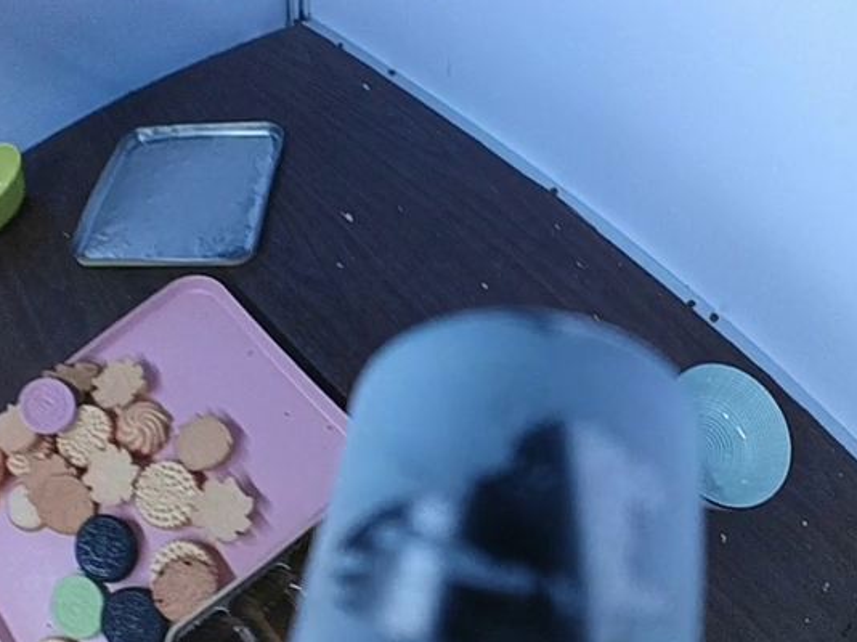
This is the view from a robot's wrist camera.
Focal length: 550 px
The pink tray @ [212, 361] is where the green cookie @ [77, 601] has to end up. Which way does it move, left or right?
right
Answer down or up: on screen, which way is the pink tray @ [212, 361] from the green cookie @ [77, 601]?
up
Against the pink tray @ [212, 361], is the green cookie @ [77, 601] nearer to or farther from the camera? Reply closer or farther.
closer
